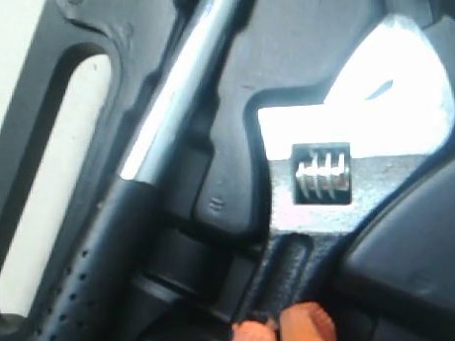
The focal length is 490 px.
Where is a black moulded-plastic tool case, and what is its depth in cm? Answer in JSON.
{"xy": [422, 287], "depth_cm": 11.6}
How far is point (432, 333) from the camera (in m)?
0.123
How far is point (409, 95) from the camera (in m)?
0.121
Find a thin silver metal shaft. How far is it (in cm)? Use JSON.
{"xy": [149, 150], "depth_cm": 13.5}
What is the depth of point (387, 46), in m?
0.124
